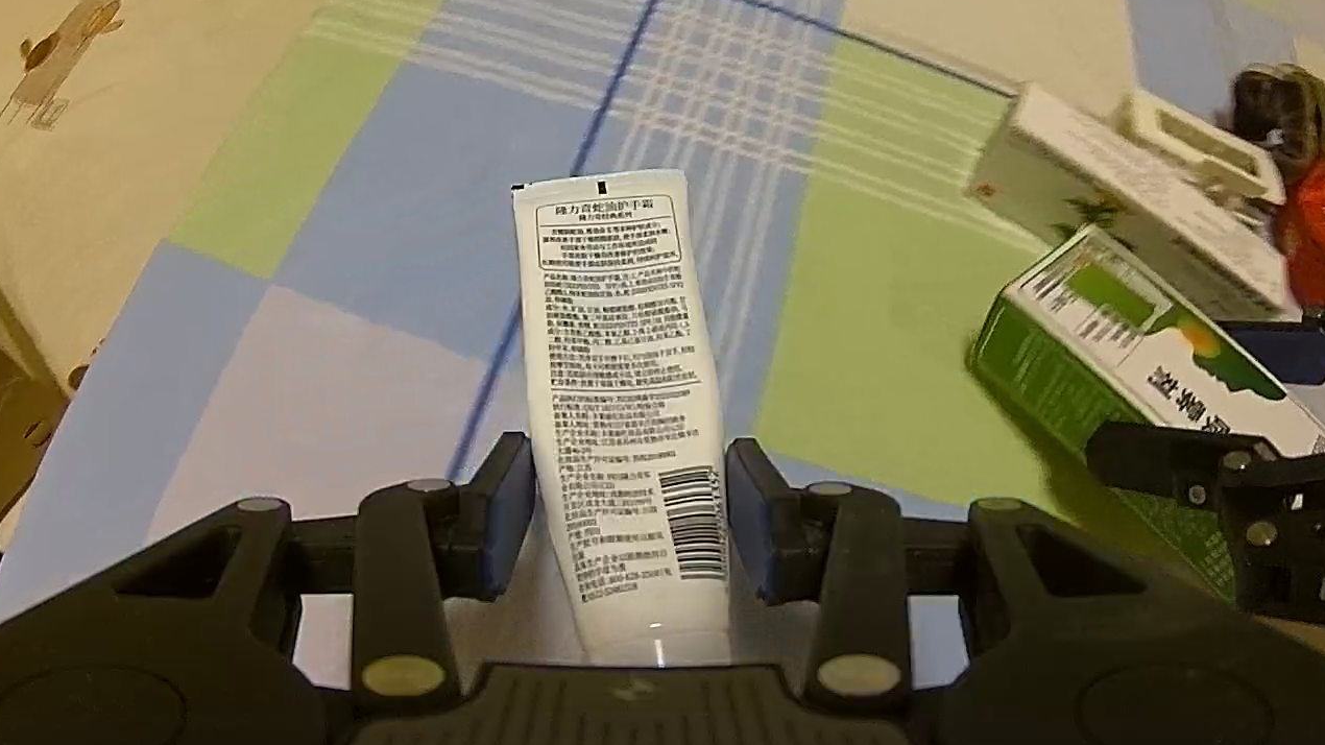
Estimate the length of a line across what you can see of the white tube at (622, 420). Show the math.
True size ≈ 4.0 cm
Edge pixels: (530, 428), (720, 413)
Size in pixels = √((720 - 530)² + (428 - 413)²) = 191 px
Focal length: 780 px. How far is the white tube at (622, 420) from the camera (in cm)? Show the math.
Distance from the camera = focal length · true size / size in pixels = 780 · 4.0 / 191 = 16.3 cm
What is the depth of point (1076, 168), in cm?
22.5
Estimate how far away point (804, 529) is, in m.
0.100
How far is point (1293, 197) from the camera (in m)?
0.248
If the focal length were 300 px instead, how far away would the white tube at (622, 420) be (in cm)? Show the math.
Distance from the camera = focal length · true size / size in pixels = 300 · 4.0 / 191 = 6.3 cm
